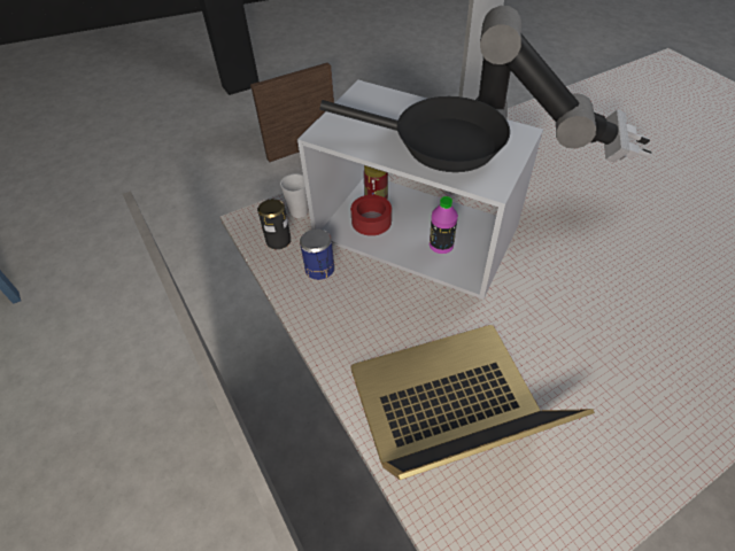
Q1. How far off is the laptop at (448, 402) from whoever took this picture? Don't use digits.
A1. One hundred six centimetres

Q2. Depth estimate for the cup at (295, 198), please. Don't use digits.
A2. One hundred thirty-seven centimetres

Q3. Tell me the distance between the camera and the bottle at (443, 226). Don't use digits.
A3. One hundred twenty-five centimetres

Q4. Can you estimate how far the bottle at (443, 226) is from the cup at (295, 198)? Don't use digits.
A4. Forty centimetres

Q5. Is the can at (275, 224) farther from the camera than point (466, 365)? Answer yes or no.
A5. Yes

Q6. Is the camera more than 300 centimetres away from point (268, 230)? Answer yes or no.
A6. No

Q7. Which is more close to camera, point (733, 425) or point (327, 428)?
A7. Point (733, 425)

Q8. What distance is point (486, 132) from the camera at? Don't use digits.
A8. One hundred fifteen centimetres

